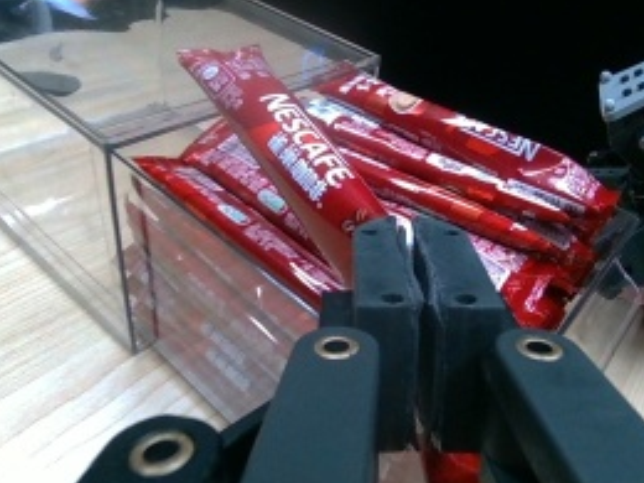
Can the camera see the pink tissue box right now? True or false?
false
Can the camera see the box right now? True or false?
true
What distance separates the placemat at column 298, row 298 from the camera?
This photo doesn't show any placemat.
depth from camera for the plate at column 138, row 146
I can't tell, because I don't see any plate.
